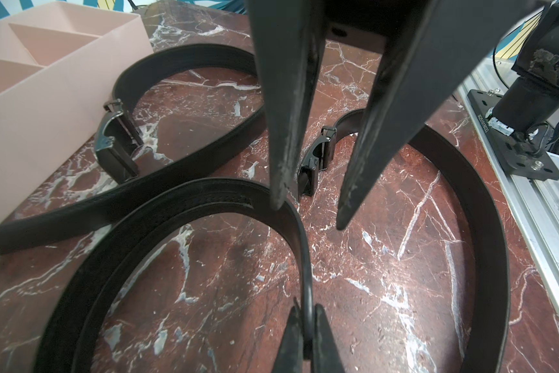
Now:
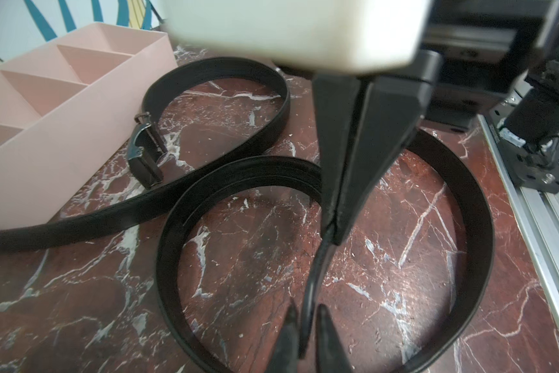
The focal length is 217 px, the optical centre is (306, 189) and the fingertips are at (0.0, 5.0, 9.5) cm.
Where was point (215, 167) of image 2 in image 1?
[198, 160]
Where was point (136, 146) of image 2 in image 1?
[106, 135]
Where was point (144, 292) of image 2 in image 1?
[118, 300]
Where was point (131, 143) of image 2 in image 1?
[100, 133]
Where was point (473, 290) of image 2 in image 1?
[477, 277]
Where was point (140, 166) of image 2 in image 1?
[111, 159]
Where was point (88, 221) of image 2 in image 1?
[48, 222]
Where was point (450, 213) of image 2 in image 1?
[446, 202]
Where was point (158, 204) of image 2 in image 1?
[133, 201]
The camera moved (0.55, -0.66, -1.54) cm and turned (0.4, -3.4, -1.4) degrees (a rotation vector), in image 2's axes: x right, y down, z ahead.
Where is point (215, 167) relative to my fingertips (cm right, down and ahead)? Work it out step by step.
Same point in image 1: (198, 160)
Lens distortion: small
Without the rotation = (198, 160) rotated by (-0.4, 3.4, 1.4) degrees = (214, 160)
Parallax in y = 160 - 167 = -7 px, too small to triangulate
Depth by eye: about 23.5 cm
Right of the camera: about -9.9 cm
Down from the camera: about -2.2 cm
From the fingertips = (right, down, depth) - fingertips = (-9.9, -2.2, 23.5) - (0.0, 5.0, 9.5) = (-9.9, -7.2, 14.0) cm
Between the fingers? no
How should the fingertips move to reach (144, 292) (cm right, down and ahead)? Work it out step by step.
Same point in image 1: (118, 300)
Lens distortion: small
Without the rotation = (118, 300) rotated by (-0.4, 3.4, 1.4) degrees = (136, 292)
Parallax in x = 136 - 144 = -8 px, too small to triangulate
Depth by eye: about 18.3 cm
Right of the camera: about -13.7 cm
Down from the camera: about 8.1 cm
From the fingertips = (right, down, depth) - fingertips = (-13.7, 8.1, 18.3) - (0.0, 5.0, 9.5) = (-13.7, 3.1, 8.8) cm
Between the fingers? no
